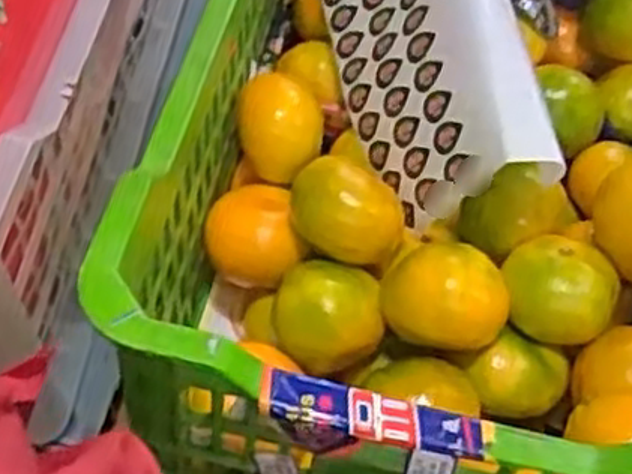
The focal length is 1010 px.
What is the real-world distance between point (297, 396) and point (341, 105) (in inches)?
10.93

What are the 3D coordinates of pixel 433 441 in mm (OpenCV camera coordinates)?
(49, 85, 427)

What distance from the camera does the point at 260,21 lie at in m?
0.666

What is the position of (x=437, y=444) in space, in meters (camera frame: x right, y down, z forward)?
(0.051, 0.086, 0.426)

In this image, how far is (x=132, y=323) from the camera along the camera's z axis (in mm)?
418

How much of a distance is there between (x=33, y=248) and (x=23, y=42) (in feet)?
0.395

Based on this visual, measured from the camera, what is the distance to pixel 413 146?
57.1 centimetres

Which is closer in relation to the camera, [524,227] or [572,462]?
[572,462]

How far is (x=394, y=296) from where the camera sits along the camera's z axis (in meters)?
0.534

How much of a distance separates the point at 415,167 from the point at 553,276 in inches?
3.86

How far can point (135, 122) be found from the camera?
0.733m

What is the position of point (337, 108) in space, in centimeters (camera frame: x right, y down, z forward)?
(1.4, -8.4, 66.0)

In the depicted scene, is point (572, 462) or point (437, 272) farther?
point (437, 272)

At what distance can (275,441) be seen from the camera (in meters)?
0.486

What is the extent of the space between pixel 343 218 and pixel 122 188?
0.135 meters

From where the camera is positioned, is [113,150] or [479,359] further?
[113,150]

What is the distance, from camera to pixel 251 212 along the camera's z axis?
23.39 inches

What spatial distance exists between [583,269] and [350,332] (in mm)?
129

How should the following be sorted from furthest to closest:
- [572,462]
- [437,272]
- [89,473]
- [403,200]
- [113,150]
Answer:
[113,150] → [403,200] → [437,272] → [572,462] → [89,473]

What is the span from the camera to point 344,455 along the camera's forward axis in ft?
1.550

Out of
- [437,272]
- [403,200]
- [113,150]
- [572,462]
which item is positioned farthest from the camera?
[113,150]

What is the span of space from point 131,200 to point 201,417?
0.360 ft

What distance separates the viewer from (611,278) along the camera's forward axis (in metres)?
0.546
